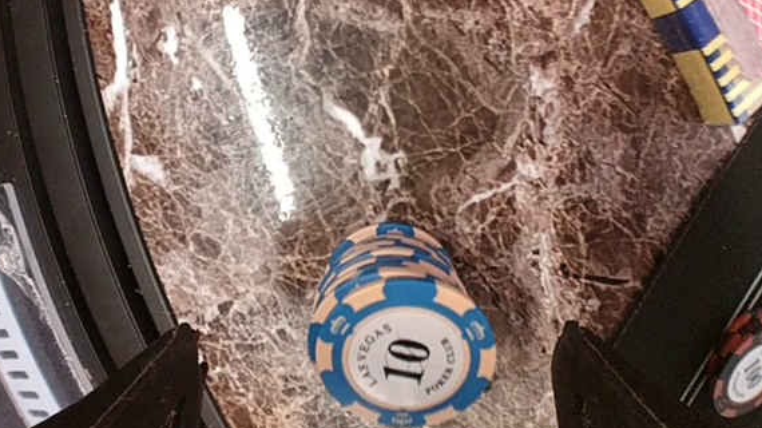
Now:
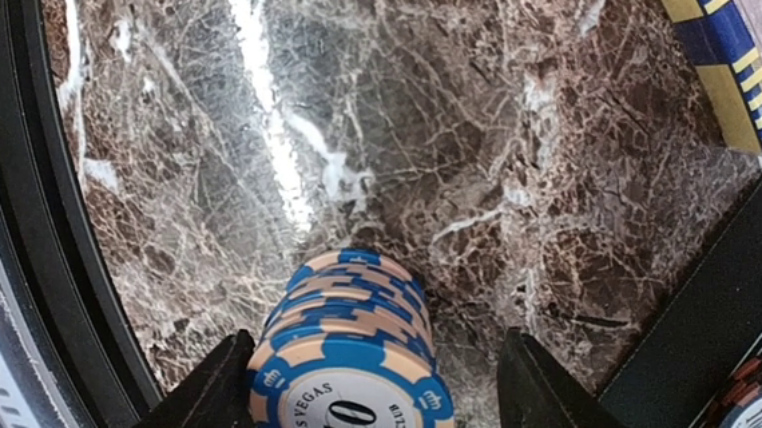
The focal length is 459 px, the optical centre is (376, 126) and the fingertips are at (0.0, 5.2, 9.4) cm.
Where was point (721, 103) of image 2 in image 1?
[696, 84]
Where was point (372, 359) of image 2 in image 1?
[426, 296]
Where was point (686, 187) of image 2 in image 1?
[671, 158]
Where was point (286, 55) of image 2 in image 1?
[326, 55]
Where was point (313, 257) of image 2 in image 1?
[353, 232]
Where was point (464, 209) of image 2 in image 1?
[484, 182]
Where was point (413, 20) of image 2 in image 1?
[435, 23]
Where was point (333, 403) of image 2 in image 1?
[392, 343]
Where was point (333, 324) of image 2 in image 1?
[389, 271]
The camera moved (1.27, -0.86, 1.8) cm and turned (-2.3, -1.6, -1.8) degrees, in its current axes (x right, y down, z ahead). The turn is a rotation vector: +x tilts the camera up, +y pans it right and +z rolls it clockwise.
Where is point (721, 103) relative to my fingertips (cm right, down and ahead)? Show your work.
Match in image 1: (696, 84)
Lens distortion: too large to triangulate
Depth ≈ 9.5 cm
Right of the camera ≈ 8.9 cm
Down from the camera ≈ -0.6 cm
Offset = (right, down, depth) - fingertips = (8.9, -0.6, 9.5) - (0.0, 5.2, 9.4) = (8.9, -5.8, 0.1) cm
Would closing now pinch that exact spot? no
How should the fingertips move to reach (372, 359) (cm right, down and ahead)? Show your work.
Match in image 1: (426, 296)
Lens distortion: too large to triangulate
Depth ≈ 7.2 cm
Right of the camera ≈ -0.1 cm
Down from the camera ≈ 4.0 cm
Offset = (right, down, depth) - fingertips = (-0.1, 4.0, 7.2) - (0.0, 5.2, 9.4) = (-0.1, -1.2, -2.2) cm
Would closing now pinch that exact spot? no
